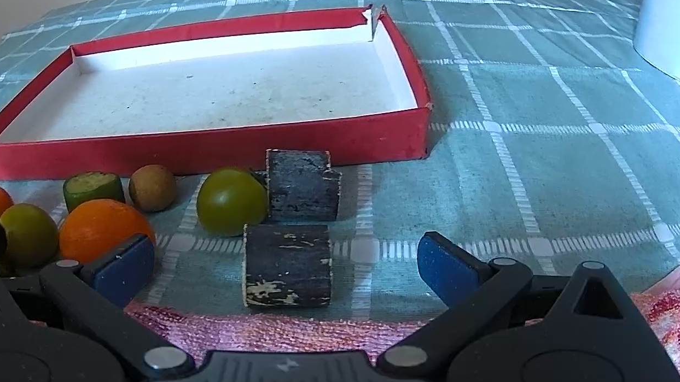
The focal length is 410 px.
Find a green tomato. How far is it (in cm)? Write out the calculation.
Pixel: (231, 200)
Endpoints: (197, 201), (267, 201)
Apparent size = 267 - 197 = 70 px
Physical size ~ 3.4 cm
Distance = focal length * physical size / apparent size = 410 * 3.4 / 70 = 19.9 cm
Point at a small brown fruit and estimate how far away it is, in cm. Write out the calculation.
Pixel: (152, 183)
Endpoints: (150, 165), (155, 211)
Apparent size = sqrt((155 - 150)**2 + (211 - 165)**2) = 46 px
Physical size ~ 2.5 cm
Distance = focal length * physical size / apparent size = 410 * 2.5 / 46 = 22.3 cm
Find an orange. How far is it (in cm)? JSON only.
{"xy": [94, 228], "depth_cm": 15.5}
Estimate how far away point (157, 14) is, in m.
0.557
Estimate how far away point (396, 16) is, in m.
0.446
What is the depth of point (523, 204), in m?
0.192
